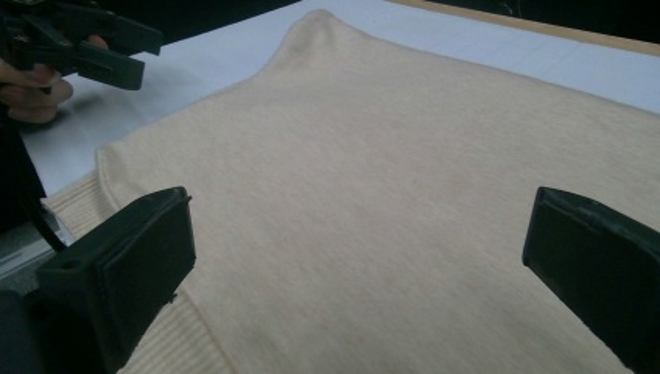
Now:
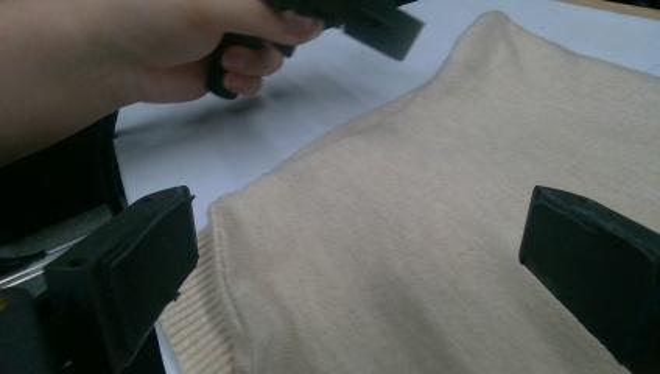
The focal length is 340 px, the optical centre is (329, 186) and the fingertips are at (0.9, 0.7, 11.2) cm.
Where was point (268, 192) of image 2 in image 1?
[148, 138]
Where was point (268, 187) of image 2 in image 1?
[147, 135]
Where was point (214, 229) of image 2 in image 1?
[101, 165]
